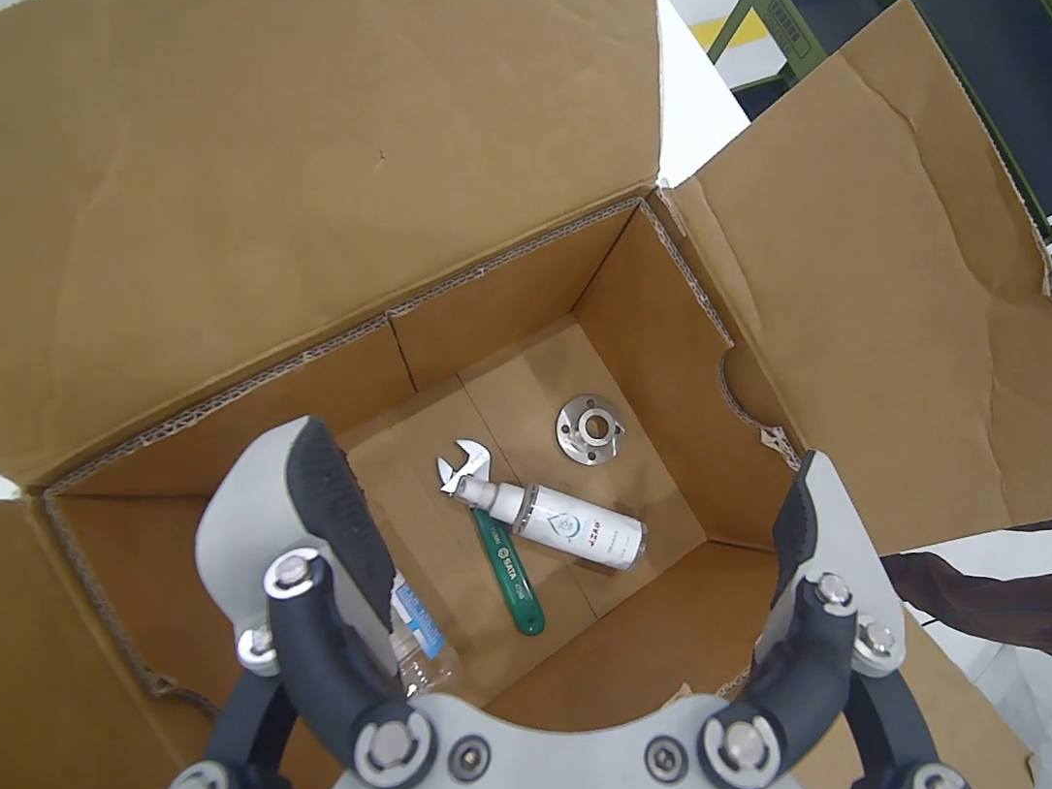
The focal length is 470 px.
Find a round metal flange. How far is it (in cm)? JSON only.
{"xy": [587, 423], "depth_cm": 33.3}
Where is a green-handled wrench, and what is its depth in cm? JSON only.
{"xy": [505, 561], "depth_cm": 30.2}
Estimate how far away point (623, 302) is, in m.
0.29
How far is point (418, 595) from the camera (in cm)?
29.7
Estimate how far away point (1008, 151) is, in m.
0.84
